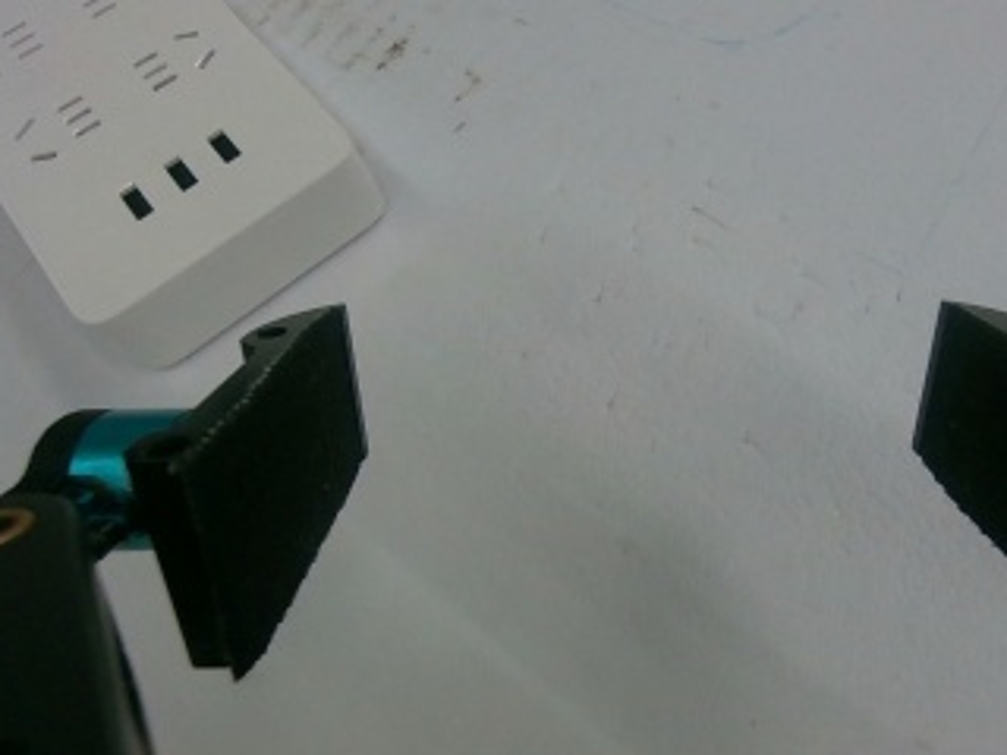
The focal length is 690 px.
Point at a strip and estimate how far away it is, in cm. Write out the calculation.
Pixel: (124, 155)
Edge pixels: (8, 209), (259, 41)
Size in pixels = √((259 − 8)² + (209 − 41)²) = 302 px
Real size ≈ 8.5 cm
Depth = focal length × real size / size in pixels = 690 × 8.5 / 302 = 19.4 cm
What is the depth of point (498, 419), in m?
0.189
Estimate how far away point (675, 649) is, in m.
0.164
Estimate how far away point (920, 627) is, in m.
0.164
